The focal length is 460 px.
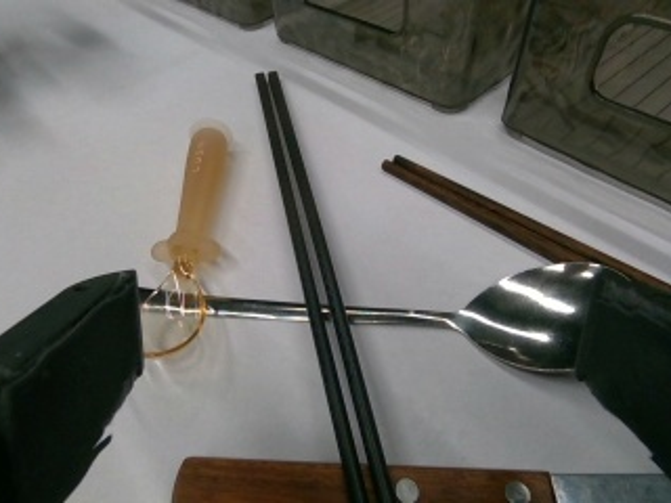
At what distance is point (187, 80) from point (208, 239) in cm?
15.0

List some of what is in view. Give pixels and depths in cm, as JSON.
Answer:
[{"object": "spoon", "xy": [525, 304], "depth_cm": 14.7}, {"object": "black chopsticks", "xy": [305, 221], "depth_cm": 19.1}]

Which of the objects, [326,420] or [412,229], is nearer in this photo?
[326,420]

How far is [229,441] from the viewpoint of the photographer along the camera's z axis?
0.448ft

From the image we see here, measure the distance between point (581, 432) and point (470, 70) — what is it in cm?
16.4

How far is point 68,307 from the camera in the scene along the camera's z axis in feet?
0.22

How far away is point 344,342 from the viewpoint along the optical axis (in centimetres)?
15.0

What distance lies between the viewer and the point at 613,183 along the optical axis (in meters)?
0.20

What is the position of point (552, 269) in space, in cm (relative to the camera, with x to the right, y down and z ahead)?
(7.0, 0.6, 15.0)

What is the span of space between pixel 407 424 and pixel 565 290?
0.06 m

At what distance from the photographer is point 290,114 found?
0.25m

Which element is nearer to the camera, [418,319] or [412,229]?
[418,319]

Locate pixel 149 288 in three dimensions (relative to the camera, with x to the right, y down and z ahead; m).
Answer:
(-0.073, 0.014, 0.175)

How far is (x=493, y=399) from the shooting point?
0.451ft

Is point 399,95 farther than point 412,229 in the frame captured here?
Yes

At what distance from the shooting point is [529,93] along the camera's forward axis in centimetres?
19.8

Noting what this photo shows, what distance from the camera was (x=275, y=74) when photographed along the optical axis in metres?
0.26

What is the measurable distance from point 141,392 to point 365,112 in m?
0.17
